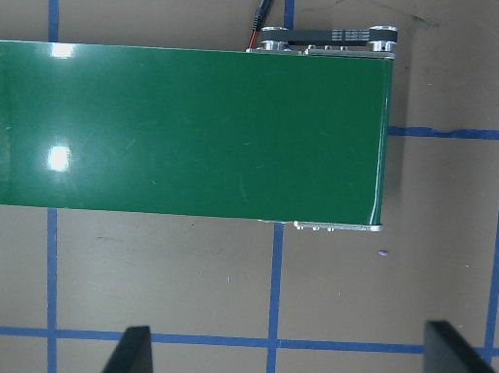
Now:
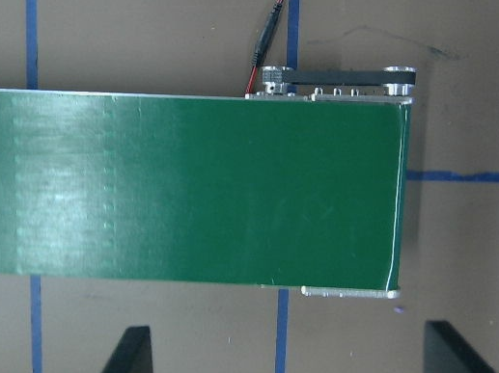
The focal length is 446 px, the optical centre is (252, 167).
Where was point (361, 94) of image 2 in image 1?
[349, 50]
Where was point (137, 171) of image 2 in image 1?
[149, 115]
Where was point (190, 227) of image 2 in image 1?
[195, 167]
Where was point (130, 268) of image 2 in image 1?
[141, 202]
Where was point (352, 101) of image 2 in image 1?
[341, 55]
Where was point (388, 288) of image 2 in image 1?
[372, 223]
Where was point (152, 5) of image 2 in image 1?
out of view
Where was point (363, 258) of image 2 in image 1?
[349, 196]
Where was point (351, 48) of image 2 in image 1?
[342, 14]
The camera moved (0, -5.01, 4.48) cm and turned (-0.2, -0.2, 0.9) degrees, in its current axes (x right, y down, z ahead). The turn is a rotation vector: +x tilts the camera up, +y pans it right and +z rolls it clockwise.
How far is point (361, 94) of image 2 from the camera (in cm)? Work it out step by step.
Same point in image 1: (349, 50)
Lens distortion: small
Corrected for the turn = (349, 50) rotated by (0.2, 0.2, -0.9) degrees = (349, 47)
Parallax in y = 47 - 94 = -47 px
Pixels from centre = 47 - 167 = -120 px
Depth = (focal length · move down - pixels from centre · move ahead) / parallax = (446 · (-5.01) - (-120) · 4.48) / (-47) = (-2234.46 - (-537.6)) / (-47) = -1696.86 / (-47) = 36.1 cm
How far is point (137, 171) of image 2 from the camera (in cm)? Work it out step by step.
Same point in image 1: (149, 115)
Lens distortion: small
Corrected for the turn = (149, 115) rotated by (0.2, 0.2, -0.9) degrees = (150, 115)
Parallax in y = 115 - 171 = -56 px
Pixels from centre = 115 - 167 = -52 px
Depth = (focal length · move down - pixels from centre · move ahead) / parallax = (446 · (-5.01) - (-52) · 4.48) / (-56) = (-2234.46 - (-232.96)) / (-56) = -2001.5 / (-56) = 35.7 cm
